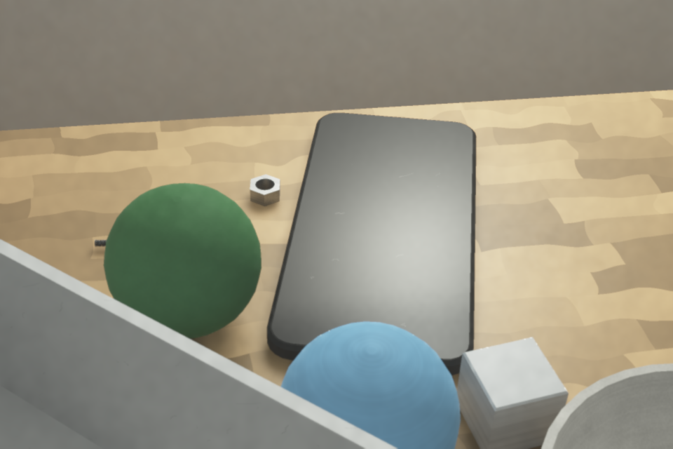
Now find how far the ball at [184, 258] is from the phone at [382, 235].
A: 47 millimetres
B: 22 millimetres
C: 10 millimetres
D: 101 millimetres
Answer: D: 101 millimetres
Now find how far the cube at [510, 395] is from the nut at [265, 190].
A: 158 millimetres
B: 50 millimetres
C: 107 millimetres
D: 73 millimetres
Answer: A: 158 millimetres
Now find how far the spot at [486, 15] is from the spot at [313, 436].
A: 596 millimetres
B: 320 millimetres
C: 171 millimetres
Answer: A: 596 millimetres
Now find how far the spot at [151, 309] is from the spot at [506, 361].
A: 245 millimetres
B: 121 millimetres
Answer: B: 121 millimetres
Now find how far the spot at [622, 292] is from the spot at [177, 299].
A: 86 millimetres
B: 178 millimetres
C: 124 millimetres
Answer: B: 178 millimetres
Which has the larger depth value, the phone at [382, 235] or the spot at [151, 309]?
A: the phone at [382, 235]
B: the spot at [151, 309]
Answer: A: the phone at [382, 235]
